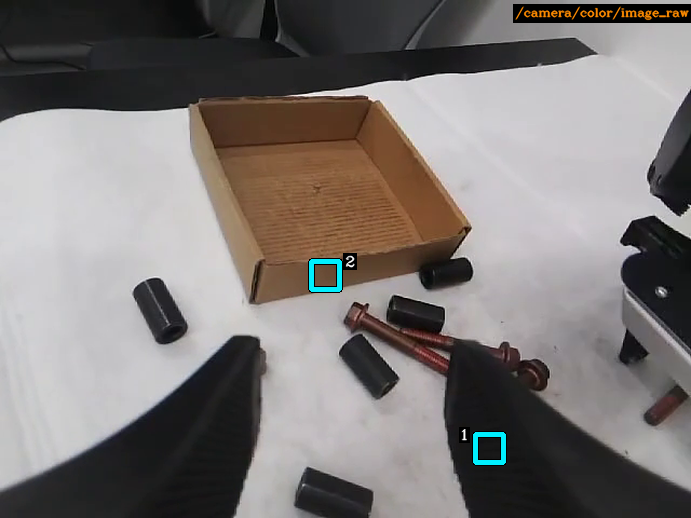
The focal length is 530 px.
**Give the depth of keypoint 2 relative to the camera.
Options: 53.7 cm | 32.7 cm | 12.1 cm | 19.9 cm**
32.7 cm

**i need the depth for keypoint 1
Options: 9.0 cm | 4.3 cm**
9.0 cm

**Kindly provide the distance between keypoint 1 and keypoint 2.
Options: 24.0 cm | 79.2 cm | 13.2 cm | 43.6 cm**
24.0 cm

